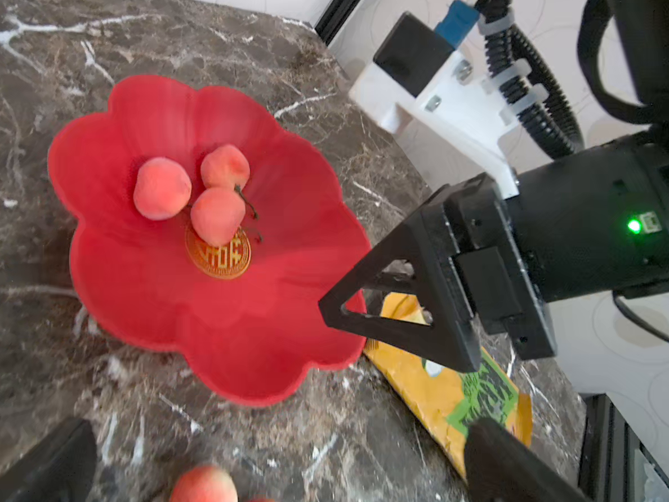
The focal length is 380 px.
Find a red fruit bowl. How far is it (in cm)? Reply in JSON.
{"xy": [248, 330], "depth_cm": 28.4}
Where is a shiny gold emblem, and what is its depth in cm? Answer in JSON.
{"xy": [222, 262], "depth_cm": 31.0}
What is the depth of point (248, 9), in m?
0.57
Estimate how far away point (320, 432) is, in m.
0.28
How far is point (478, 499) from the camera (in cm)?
9.0
